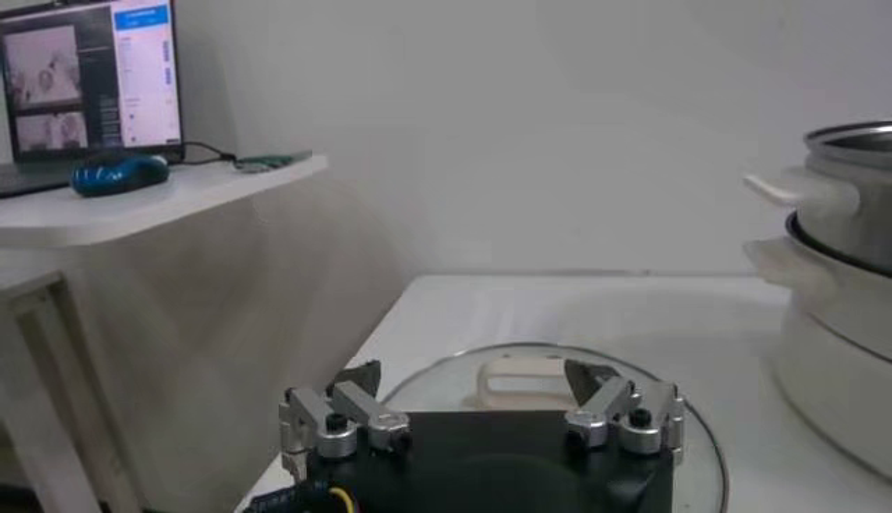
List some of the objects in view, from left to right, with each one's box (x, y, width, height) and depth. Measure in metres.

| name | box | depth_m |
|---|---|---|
| black laptop | [0, 0, 184, 198] | 0.727 |
| blue computer mouse | [71, 152, 99, 45] | 0.429 |
| glass pot lid | [383, 343, 345, 170] | 0.466 |
| white electric pot | [744, 217, 148, 141] | 0.305 |
| white electric pot | [772, 304, 120, 173] | 0.322 |

